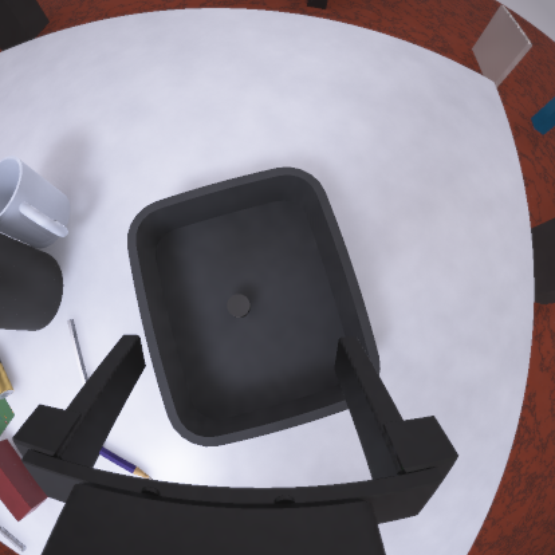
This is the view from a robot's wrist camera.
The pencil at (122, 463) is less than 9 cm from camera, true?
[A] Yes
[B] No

B

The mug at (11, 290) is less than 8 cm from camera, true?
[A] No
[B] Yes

A

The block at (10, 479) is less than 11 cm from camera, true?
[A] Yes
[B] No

B

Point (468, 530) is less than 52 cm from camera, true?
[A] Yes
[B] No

A

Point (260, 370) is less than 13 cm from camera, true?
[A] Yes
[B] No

B

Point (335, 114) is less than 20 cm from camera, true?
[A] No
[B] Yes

A

